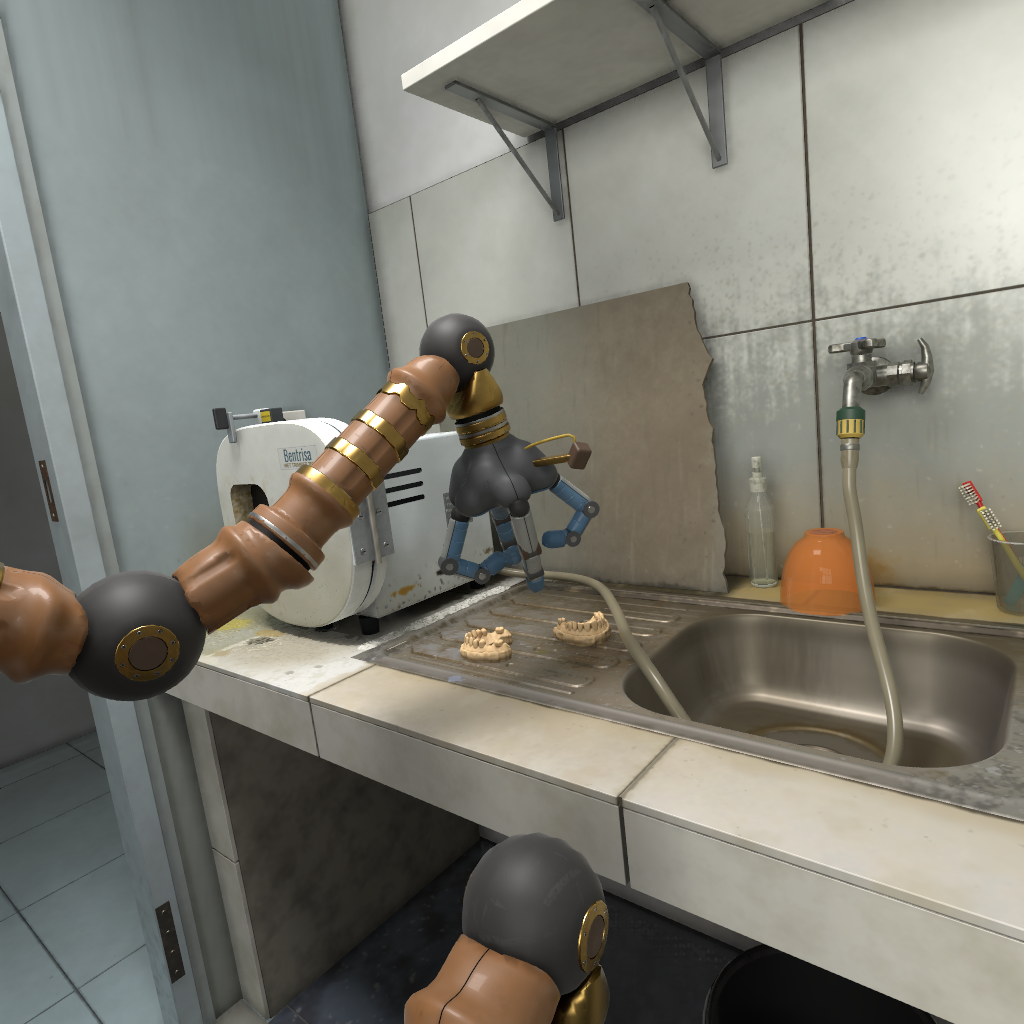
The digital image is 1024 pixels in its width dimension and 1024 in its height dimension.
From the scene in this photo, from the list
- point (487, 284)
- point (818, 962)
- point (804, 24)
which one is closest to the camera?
point (818, 962)

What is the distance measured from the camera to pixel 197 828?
47.91 inches

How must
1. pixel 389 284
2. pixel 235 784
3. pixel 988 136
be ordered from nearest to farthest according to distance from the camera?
pixel 988 136 → pixel 235 784 → pixel 389 284

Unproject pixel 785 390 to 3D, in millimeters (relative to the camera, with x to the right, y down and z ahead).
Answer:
(421, -187, 1011)

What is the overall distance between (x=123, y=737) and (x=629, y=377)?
3.453ft

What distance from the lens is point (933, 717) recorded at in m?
0.80

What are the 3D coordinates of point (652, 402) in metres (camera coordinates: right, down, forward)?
(0.237, -0.184, 1.108)

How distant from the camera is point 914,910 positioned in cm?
41.0

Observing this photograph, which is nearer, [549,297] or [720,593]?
[720,593]

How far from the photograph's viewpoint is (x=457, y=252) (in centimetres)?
136.2

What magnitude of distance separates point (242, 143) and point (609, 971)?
1.74 metres

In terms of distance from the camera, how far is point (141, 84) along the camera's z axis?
1131 millimetres

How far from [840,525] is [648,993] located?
3.000 feet

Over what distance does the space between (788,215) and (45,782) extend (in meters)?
2.75

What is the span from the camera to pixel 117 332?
1106mm

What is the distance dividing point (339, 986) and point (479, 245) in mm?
1494

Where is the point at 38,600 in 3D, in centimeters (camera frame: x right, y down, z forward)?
(-35.0, 6.5, 48.5)

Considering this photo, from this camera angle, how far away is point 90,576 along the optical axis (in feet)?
3.50

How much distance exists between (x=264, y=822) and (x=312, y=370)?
89.6cm

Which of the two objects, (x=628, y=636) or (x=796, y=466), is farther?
(x=796, y=466)

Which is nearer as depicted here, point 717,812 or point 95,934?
point 717,812

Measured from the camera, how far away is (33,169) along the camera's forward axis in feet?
3.32

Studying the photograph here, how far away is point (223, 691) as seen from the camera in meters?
0.98
